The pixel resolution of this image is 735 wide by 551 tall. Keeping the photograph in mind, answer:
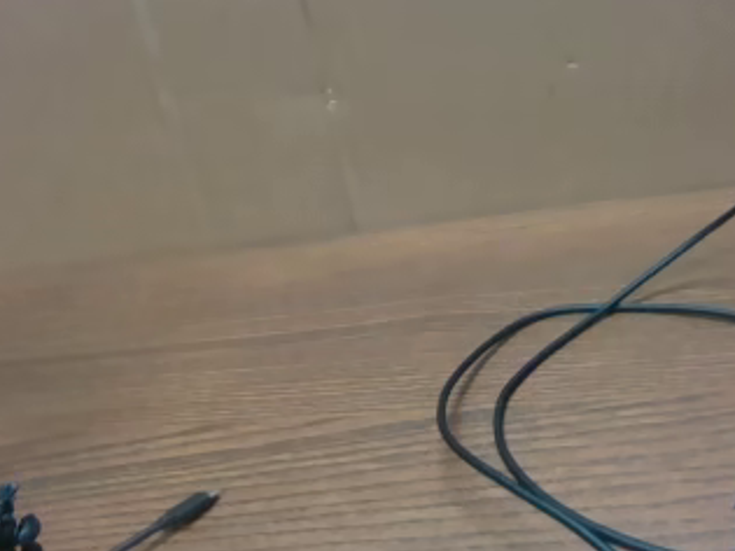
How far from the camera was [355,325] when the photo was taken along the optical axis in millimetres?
517

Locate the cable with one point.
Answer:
[668, 307]

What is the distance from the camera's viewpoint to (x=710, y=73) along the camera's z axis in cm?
55.0

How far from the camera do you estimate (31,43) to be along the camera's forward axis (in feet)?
2.105

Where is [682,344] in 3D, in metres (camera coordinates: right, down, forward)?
(0.176, 0.038, 0.419)

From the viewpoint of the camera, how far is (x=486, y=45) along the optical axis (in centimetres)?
57.2

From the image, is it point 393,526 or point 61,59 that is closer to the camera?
point 393,526

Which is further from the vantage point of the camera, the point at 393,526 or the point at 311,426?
the point at 311,426

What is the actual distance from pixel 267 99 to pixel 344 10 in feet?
0.321

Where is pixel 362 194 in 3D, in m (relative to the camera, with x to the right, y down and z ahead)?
(-0.003, -0.069, 0.647)

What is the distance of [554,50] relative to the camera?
0.564 meters

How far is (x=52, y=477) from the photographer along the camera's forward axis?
17.31 inches

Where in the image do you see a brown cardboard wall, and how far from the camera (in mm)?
[339, 26], 588 mm

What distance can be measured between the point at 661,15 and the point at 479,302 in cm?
25.0

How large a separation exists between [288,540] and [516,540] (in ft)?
0.345

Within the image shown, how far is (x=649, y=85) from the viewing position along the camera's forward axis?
0.562m

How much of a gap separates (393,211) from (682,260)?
9.59 inches

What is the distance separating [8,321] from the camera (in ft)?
2.149

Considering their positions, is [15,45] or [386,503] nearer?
[386,503]
